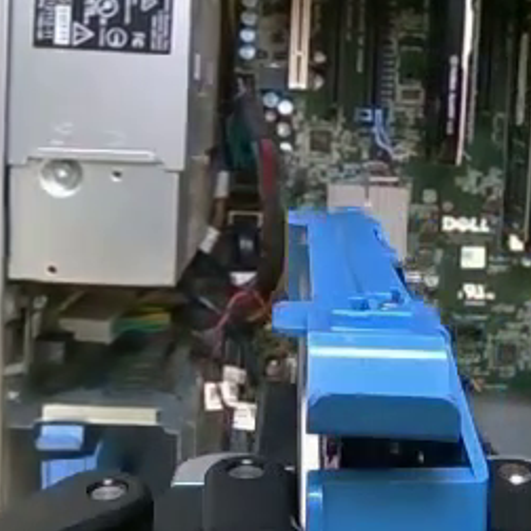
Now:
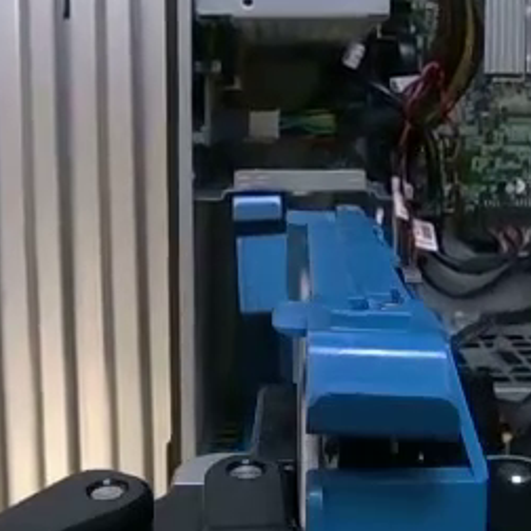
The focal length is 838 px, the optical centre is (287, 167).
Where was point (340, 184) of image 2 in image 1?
[134, 418]
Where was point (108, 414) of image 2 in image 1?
out of view
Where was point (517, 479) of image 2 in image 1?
on the gripper
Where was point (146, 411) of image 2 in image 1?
out of view
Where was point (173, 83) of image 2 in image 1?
out of view
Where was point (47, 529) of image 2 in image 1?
on the gripper
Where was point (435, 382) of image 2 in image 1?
on the gripper
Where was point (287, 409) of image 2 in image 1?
on the gripper
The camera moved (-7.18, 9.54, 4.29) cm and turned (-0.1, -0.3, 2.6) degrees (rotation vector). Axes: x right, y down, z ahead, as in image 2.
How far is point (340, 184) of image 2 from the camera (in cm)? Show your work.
Same point in image 1: (134, 418)
Lens distortion: small
Without the rotation = (134, 418) rotated by (0.1, 0.3, -2.6) degrees = (150, 423)
Shift in y = 423 − 184 = 239 px
Pixels from centre = 423 − 167 = 256 px
Depth = (focal length × move down − pixels from centre × move ahead) / shift = (838 × 9.54 − 256 × 4.29) / 239 = (7994.52 − 1098.24) / 239 = 6896.28 / 239 = 28.9 cm
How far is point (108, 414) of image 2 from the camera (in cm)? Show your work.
Same point in image 1: out of view, so can't triangulate
Depth ≈ 46.0 cm
